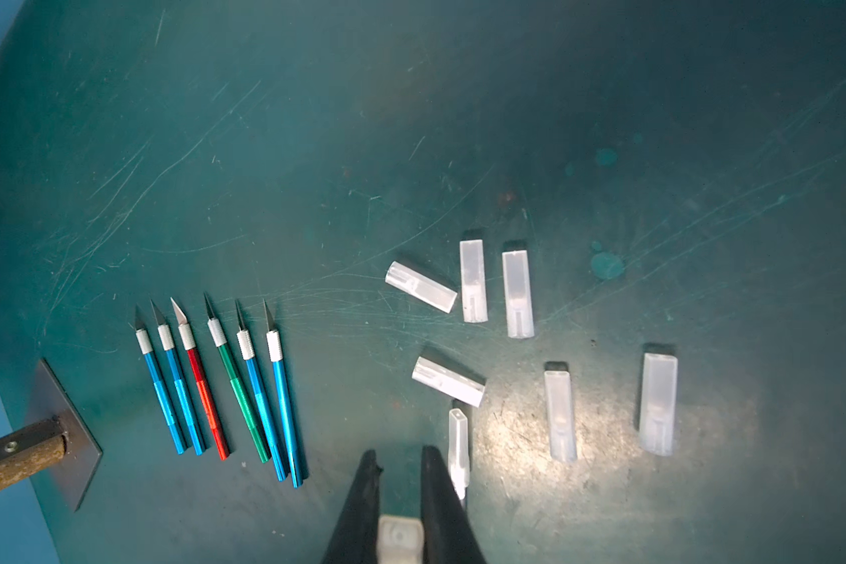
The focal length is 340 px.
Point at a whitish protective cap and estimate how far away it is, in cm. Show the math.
Position in the image: (404, 278)
Endpoints: (388, 270), (453, 303)
Size in the image = √((453 − 388)² + (303 − 270)²) = 73 px
True size ≈ 4.0 cm
Distance = focal length × true size ÷ size in the image = 340 × 4.0 ÷ 73 = 18.6 cm
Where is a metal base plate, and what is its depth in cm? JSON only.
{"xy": [74, 470], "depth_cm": 42.8}
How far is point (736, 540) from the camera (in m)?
0.153
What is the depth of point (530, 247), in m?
0.169
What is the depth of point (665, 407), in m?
0.149
